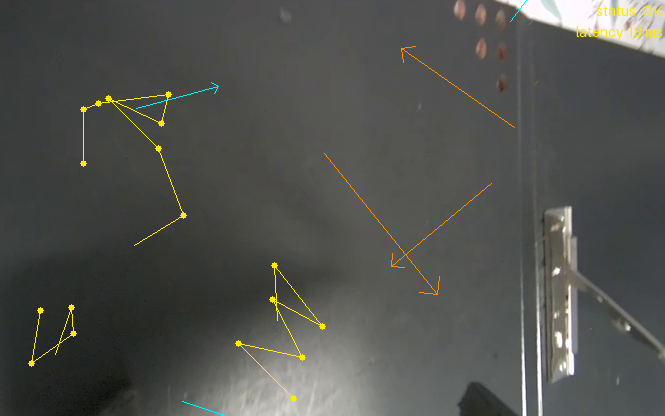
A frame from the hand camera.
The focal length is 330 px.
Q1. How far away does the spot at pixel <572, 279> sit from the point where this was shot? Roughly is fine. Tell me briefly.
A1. 233 mm or so.

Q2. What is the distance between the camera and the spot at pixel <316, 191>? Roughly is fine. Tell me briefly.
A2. 130 mm from the camera.

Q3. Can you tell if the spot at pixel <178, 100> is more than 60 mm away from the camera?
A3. Yes.

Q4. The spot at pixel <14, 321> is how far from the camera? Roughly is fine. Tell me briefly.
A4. Roughly 81 mm.

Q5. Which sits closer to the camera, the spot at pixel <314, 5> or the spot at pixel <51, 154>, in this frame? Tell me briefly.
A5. The closer one is the spot at pixel <51, 154>.

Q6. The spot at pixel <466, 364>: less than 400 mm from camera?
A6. Yes.

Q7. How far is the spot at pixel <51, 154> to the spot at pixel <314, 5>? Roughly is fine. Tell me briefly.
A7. 104 mm or so.

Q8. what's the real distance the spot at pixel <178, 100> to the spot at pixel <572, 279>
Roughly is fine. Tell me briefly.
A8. approx 257 mm

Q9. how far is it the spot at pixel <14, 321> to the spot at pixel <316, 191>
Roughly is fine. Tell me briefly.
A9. Looks like 101 mm.

